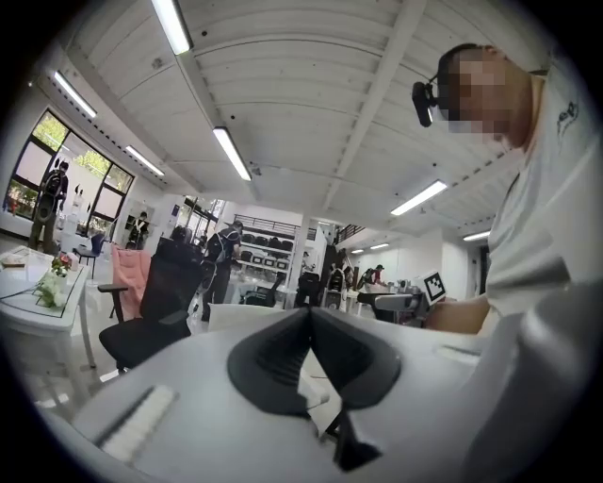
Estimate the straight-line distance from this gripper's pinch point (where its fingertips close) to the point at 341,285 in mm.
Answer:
3282

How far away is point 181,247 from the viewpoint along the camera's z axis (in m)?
0.921

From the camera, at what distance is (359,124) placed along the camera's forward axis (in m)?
1.258

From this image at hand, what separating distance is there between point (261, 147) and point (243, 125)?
1.549ft

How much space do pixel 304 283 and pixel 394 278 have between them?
3.592 meters

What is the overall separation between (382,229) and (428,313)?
13.380 ft

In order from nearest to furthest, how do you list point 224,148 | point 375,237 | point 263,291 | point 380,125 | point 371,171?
point 380,125 < point 224,148 < point 371,171 < point 263,291 < point 375,237

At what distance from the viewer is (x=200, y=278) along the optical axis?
93.1 cm

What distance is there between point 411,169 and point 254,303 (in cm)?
328.5

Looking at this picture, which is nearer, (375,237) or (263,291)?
(263,291)

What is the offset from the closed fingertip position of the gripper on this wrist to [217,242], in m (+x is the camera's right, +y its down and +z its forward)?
(-1.296, 0.006, 1.796)

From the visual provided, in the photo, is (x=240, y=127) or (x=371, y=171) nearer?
(x=240, y=127)

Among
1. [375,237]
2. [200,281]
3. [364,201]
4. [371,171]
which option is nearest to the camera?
[200,281]

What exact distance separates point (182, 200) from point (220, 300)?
4839mm

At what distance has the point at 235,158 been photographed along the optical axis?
6.064ft

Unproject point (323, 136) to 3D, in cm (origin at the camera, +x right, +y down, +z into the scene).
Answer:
(26.4, -139.4, 166.9)

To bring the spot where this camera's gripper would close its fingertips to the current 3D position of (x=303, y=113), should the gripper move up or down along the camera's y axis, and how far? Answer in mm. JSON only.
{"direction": "up", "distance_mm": 1565}

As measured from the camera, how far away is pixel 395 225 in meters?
3.417

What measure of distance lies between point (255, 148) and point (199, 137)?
1067mm

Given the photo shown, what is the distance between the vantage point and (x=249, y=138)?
1856 mm

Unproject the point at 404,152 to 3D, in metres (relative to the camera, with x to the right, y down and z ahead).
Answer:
(1.391, -1.200, 1.536)

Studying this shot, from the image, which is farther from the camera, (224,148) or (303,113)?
(224,148)

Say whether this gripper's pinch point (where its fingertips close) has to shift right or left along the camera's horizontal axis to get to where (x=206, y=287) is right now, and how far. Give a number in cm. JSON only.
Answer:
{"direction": "left", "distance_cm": 137.5}

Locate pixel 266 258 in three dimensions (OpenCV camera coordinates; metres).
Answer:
(-0.881, 0.465, 3.203)

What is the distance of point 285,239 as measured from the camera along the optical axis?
10.862 ft

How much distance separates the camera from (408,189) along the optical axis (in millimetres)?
2233

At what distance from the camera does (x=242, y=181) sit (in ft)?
9.815
